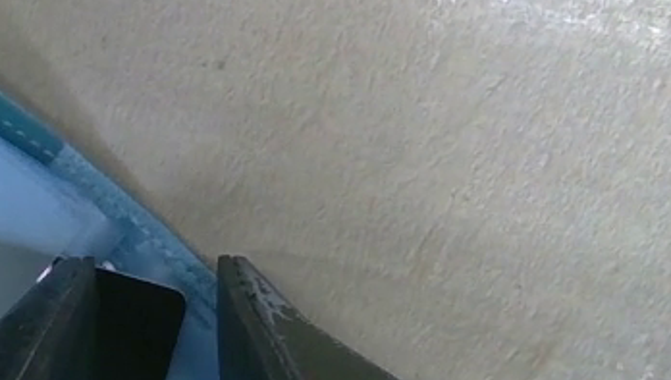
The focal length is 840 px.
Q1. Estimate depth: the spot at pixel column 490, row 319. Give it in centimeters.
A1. 15.9 centimeters

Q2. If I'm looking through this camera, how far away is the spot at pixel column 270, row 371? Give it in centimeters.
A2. 9.2 centimeters

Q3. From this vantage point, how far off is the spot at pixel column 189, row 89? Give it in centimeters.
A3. 15.0 centimeters

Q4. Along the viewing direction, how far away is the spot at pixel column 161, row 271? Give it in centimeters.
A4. 15.1 centimeters

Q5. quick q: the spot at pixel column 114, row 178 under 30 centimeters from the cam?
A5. yep

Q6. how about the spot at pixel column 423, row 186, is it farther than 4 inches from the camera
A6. yep

